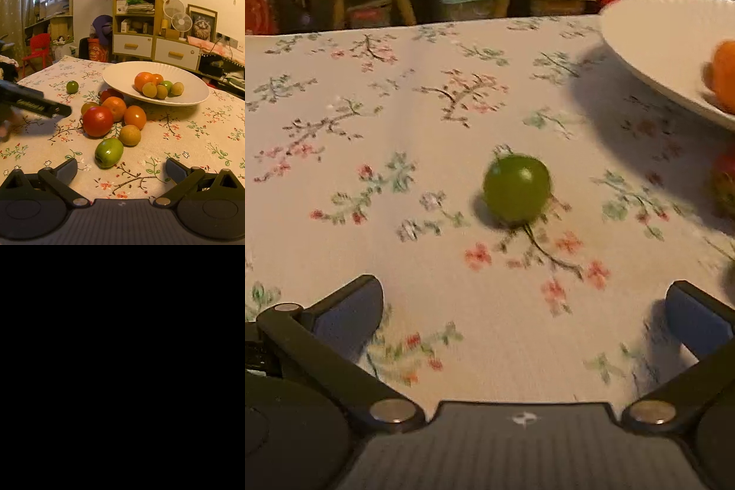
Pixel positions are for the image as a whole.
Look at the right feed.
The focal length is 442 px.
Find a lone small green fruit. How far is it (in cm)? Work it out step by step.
Pixel: (515, 187)
Edges: (514, 227), (519, 153)
Span in the image = sqrt((519 - 514)**2 + (227 - 153)**2) = 74 px
Actual span ~ 2.9 cm
Depth = focal length * actual span / span in the image = 442 * 2.9 / 74 = 17.3 cm
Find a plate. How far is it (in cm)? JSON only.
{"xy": [655, 37], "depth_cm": 26.8}
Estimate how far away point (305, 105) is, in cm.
24.4
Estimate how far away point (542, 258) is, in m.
0.16
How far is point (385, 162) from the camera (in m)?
0.20
